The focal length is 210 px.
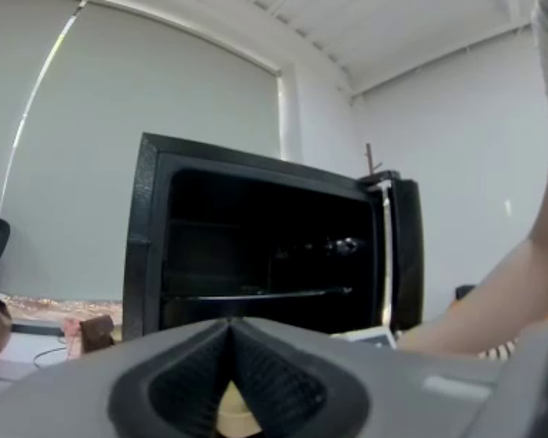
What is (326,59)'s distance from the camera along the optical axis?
6.249 ft

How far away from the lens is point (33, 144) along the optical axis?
1.893ft

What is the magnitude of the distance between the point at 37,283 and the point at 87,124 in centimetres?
82.6

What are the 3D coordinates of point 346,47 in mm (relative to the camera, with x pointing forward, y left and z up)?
(1806, -792, 1658)

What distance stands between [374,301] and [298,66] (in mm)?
2032

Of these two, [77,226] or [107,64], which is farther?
[107,64]

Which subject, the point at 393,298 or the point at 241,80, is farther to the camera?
the point at 241,80

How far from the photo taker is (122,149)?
2.921ft

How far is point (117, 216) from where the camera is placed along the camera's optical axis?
2.830 ft

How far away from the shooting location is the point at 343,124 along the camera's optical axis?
2.070 m

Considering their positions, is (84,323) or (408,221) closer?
(408,221)

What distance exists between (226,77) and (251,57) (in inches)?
15.22

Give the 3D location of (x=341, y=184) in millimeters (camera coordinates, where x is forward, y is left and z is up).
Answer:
(317, -100, 49)

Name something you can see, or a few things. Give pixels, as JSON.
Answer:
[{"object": "fridge", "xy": [256, 267]}]

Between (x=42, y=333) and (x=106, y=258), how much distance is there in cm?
53.4

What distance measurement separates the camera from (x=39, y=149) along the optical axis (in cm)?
59.9

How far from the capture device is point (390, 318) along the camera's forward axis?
0.328m

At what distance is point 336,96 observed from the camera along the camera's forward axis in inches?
82.02
